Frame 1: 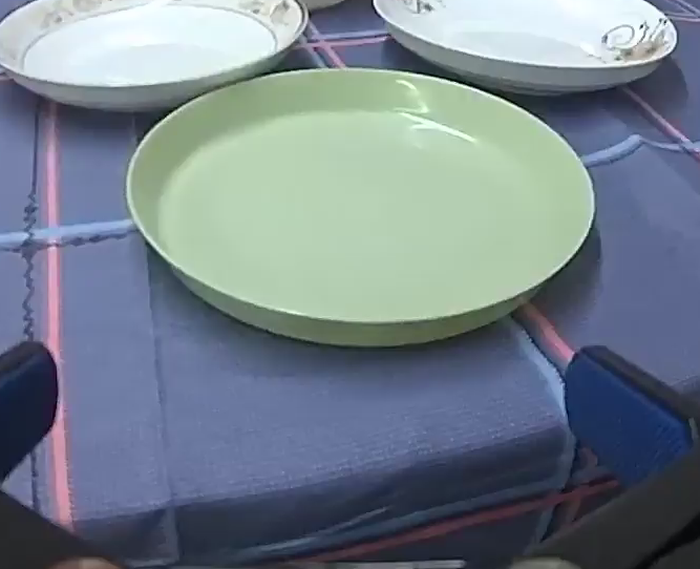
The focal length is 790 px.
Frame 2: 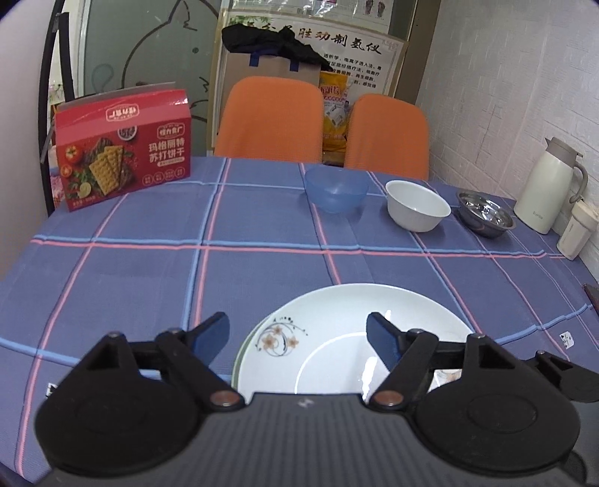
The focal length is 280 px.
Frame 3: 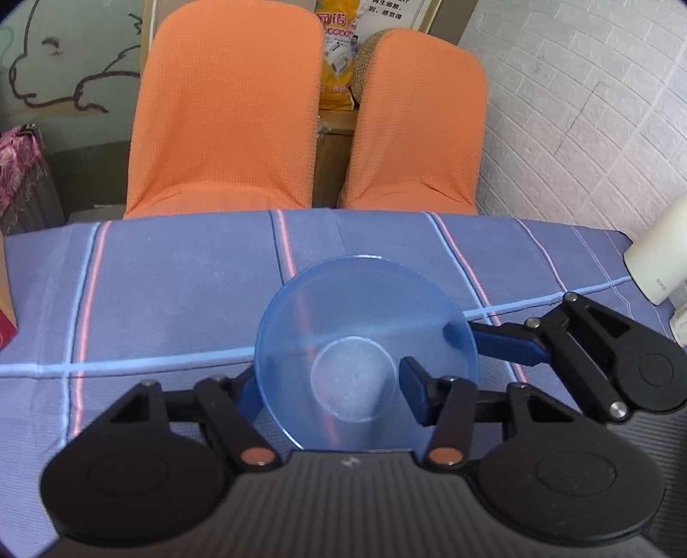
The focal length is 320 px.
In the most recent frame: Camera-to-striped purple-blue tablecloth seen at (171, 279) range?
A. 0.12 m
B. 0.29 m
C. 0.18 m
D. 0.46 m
C. 0.18 m
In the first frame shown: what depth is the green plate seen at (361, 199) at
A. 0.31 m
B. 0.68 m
A. 0.31 m
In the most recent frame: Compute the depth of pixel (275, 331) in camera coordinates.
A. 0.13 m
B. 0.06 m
A. 0.13 m
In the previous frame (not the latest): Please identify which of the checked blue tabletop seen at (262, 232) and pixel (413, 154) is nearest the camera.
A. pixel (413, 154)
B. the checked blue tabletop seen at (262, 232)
B. the checked blue tabletop seen at (262, 232)
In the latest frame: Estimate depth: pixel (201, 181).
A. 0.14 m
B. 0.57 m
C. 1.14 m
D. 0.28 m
B. 0.57 m
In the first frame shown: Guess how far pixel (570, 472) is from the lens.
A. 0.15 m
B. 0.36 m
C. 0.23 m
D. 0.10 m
C. 0.23 m
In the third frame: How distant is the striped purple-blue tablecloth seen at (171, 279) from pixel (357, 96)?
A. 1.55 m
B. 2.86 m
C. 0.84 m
C. 0.84 m
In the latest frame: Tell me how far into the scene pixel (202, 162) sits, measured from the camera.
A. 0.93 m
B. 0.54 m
B. 0.54 m
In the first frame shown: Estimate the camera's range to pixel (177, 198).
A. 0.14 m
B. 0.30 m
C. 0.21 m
B. 0.30 m
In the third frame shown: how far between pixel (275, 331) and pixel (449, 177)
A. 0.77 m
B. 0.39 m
A. 0.77 m
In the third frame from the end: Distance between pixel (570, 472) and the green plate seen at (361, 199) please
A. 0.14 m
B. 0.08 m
A. 0.14 m
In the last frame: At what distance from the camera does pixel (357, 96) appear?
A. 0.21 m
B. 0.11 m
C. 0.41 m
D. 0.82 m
D. 0.82 m
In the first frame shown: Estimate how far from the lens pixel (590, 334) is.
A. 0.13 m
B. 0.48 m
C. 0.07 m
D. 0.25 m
D. 0.25 m
